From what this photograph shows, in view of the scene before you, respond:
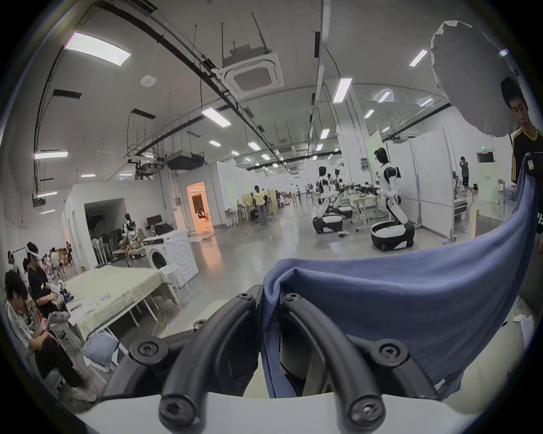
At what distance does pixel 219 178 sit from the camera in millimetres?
6862

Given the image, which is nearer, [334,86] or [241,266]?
[241,266]

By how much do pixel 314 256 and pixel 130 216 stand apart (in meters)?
6.722

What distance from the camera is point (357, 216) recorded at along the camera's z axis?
4.094 m

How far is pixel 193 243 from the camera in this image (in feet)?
16.538

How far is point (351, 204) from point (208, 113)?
4.872m

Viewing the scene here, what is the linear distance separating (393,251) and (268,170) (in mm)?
6846

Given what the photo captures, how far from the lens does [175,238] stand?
2202 mm

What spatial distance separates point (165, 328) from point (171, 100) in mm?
6077

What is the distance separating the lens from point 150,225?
553.4cm

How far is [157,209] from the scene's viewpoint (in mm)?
6212

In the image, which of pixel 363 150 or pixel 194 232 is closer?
pixel 363 150

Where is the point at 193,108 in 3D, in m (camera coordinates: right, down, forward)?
(-2.805, -3.956, 4.468)

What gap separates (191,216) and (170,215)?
1.067 m

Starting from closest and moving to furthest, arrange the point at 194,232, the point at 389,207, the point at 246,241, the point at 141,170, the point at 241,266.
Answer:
1. the point at 389,207
2. the point at 241,266
3. the point at 246,241
4. the point at 141,170
5. the point at 194,232

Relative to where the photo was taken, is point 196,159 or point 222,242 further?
point 196,159

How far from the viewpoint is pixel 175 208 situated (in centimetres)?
674.8

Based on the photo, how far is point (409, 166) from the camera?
2411mm

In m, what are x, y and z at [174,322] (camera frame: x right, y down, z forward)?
(-1.059, 1.139, 1.288)

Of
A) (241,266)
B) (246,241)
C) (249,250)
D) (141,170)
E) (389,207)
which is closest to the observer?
(389,207)

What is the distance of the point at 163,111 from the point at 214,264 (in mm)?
5657

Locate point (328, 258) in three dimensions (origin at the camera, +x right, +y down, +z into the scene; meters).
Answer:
(0.890, 0.644, 2.375)

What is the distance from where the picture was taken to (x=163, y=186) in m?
6.442
